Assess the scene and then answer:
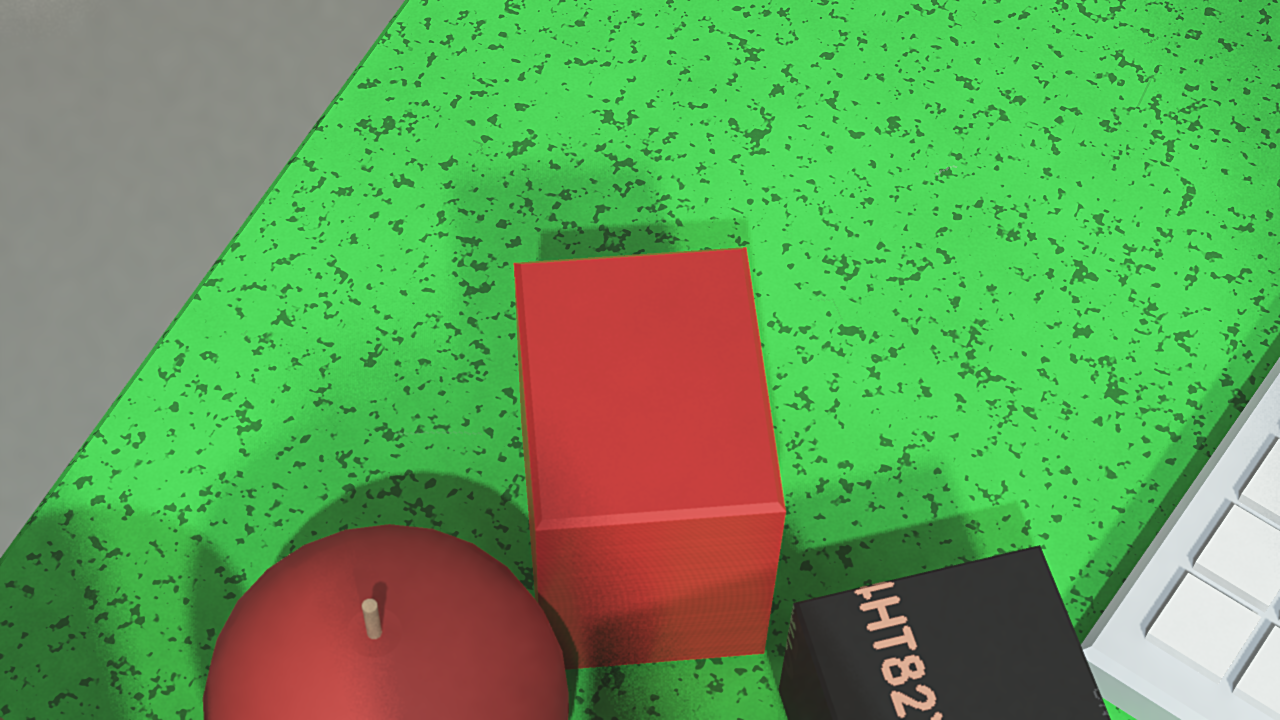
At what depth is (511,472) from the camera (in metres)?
0.471

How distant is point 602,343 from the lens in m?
0.416

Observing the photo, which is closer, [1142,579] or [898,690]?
[898,690]

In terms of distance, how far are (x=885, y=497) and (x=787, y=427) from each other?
0.085 ft

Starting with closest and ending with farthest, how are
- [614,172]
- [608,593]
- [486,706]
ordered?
[486,706], [608,593], [614,172]

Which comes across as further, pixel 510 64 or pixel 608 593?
pixel 510 64

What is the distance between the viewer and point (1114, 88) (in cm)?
53.0

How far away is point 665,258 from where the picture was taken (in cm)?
42.7

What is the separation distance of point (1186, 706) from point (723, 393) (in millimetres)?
109

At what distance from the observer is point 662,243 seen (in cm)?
50.3

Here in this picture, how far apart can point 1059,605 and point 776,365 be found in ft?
0.321

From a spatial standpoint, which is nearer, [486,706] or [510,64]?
[486,706]

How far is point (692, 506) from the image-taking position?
0.398 m

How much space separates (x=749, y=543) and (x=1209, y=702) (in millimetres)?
97

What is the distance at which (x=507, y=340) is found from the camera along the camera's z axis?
0.489 m

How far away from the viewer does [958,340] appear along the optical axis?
491mm

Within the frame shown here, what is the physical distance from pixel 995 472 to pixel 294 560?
15.4 cm

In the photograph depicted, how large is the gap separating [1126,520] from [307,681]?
180 mm

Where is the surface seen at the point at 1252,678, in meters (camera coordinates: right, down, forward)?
(0.116, 0.060, 0.431)

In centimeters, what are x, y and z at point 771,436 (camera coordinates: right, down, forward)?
(2.4, 1.4, 40.7)

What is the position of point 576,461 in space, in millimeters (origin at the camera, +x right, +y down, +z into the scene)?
(-11, 18, 403)

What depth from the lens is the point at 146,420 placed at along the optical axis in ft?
1.563

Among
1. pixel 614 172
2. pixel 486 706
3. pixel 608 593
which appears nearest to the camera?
pixel 486 706
